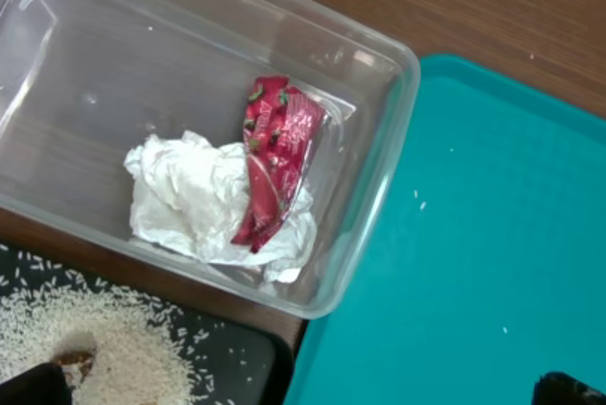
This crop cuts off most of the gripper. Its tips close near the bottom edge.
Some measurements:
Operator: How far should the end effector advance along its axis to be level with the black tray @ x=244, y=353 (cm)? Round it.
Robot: 23 centimetres
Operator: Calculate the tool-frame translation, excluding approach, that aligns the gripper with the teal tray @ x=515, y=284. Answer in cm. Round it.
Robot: Right by 18 centimetres and down by 16 centimetres
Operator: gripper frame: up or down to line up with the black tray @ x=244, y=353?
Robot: Down
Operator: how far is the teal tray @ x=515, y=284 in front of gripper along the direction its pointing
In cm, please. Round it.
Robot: 28 centimetres
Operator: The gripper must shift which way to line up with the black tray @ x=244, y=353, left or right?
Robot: Left
